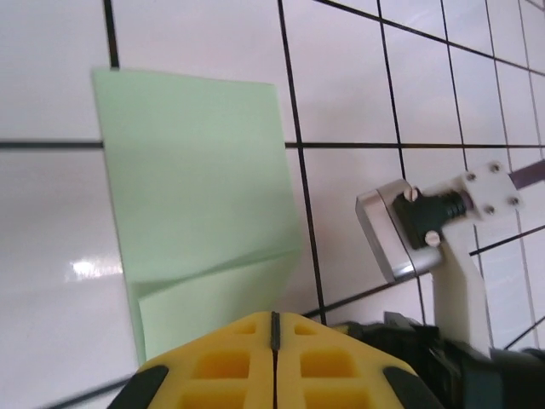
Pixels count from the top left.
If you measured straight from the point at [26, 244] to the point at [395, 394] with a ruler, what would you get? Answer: around 0.134 meters
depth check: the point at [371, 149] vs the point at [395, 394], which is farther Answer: the point at [371, 149]
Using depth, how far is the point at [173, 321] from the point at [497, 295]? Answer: around 0.321 meters
